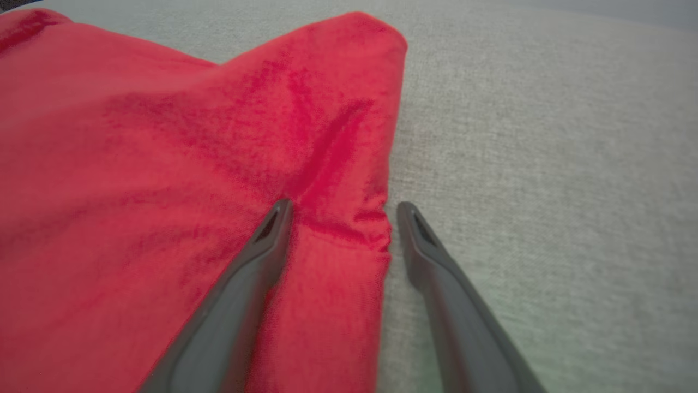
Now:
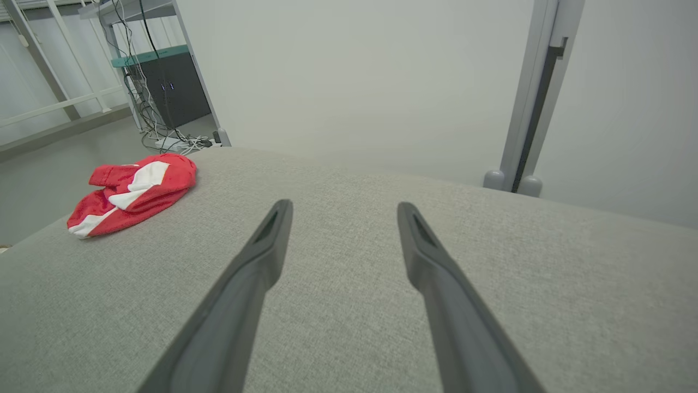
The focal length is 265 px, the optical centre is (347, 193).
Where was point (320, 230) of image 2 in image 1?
[141, 36]
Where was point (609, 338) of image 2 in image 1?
[462, 78]
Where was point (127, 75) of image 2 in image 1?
out of view
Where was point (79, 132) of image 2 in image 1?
out of view
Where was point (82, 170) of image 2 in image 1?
out of view
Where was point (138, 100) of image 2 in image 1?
out of view
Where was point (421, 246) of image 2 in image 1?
on the gripper
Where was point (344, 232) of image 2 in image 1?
[174, 33]
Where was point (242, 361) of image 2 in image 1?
on the gripper
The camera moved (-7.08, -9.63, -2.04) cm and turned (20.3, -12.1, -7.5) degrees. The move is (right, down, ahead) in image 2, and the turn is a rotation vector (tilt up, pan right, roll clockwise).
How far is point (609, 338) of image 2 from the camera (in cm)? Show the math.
In image 1: (462, 78)
Lens distortion: too large to triangulate
Depth by eye ≈ 16.1 cm
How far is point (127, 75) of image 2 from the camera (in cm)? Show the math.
In image 1: out of view, so can't triangulate
Depth by eye ≈ 169.1 cm
